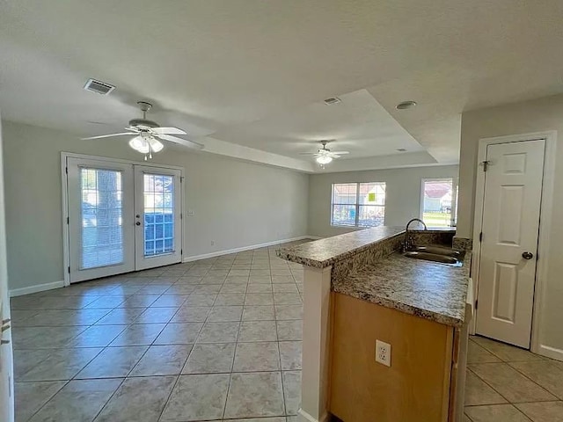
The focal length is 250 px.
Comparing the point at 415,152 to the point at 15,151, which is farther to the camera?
the point at 415,152

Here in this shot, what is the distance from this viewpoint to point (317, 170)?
7871mm

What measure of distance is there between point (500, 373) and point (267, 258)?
4423mm

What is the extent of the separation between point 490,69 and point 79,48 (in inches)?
112

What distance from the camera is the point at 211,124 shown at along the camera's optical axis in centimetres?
332

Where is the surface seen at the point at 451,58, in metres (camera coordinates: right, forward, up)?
(1.13, 1.65, 1.01)

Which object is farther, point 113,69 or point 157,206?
point 157,206

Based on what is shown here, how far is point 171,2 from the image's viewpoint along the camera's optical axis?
1.26 m

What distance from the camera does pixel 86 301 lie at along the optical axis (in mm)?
3314

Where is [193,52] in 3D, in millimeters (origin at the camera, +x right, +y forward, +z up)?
(-599, 1685, 1076)

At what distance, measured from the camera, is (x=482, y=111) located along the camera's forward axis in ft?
8.28

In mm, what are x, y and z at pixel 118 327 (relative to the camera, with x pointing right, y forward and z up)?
(-1758, 2680, -1256)

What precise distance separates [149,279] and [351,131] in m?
4.26

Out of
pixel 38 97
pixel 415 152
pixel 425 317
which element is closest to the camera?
pixel 425 317

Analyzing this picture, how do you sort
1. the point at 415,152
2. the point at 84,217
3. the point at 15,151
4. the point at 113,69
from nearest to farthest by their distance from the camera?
the point at 113,69 < the point at 15,151 < the point at 84,217 < the point at 415,152

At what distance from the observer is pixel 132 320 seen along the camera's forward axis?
2.84m

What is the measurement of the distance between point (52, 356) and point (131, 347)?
61 centimetres

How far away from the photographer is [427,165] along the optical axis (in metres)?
6.19

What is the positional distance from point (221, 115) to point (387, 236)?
2284 millimetres

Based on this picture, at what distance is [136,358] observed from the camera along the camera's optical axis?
2174 millimetres

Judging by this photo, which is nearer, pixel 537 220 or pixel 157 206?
pixel 537 220

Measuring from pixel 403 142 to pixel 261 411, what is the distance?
5009mm

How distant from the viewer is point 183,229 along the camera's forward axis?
530 cm
